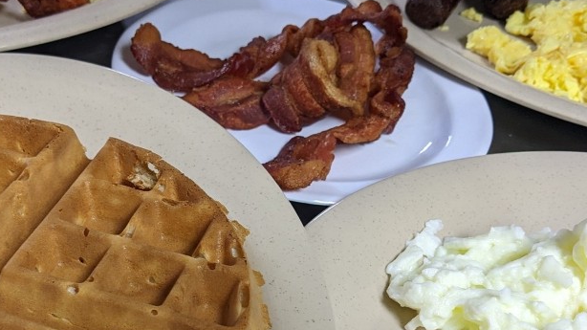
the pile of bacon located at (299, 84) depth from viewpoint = 0.603 meters
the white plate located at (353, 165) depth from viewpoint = 0.586 meters
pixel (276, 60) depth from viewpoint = 0.635 meters
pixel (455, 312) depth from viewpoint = 0.476 meters
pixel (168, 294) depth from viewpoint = 0.438 meters
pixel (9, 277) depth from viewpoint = 0.441 meters
